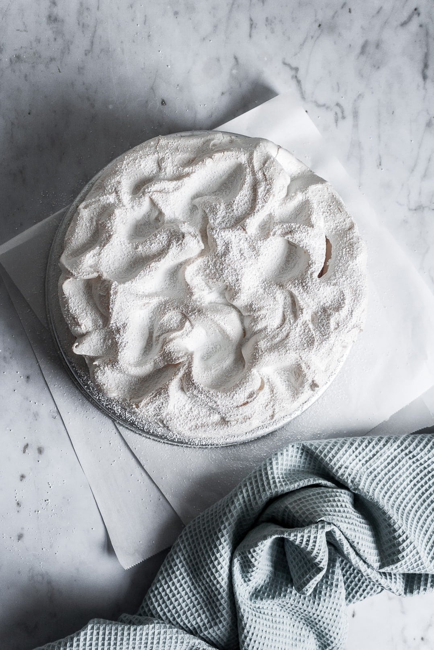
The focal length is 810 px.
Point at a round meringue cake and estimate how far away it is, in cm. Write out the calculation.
Position in the image: (210, 287)
Endpoints: (202, 131), (218, 443)
Apparent span = √((218 − 202)² + (443 − 131)²) = 312 px
Physical span ≈ 24.5 cm
Distance = focal length × physical span / apparent span = 810 × 24.5 / 312 = 63.6 cm
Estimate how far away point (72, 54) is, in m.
0.76
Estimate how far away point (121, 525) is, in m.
0.74
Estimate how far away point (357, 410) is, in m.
0.75
